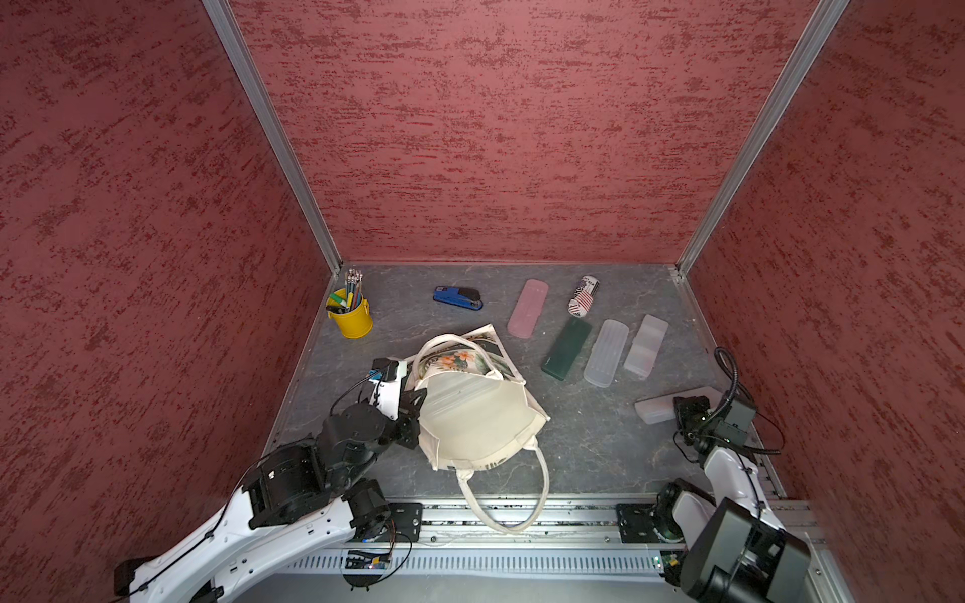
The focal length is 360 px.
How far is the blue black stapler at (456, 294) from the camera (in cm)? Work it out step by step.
Edge pixels: (431, 290), (481, 299)
Real size ≈ 15.8 cm
Size in the image = √((481 - 431)² + (299 - 290)²) = 51 px
Depth = focal length · real size / size in the image = 360 · 15.8 / 51 = 111.5 cm
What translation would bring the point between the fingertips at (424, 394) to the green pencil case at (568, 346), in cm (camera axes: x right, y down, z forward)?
33.8, -3.9, 36.4
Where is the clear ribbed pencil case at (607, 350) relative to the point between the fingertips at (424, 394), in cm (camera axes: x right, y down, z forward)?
44.5, -3.1, 34.8
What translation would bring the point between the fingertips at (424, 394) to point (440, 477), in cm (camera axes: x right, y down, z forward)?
0.7, 22.5, 14.8
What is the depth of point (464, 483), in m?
0.705
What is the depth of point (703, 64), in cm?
79.3
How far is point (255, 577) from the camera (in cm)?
54.3
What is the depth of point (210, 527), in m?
0.446
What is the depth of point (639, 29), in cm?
74.1
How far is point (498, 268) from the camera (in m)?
1.231
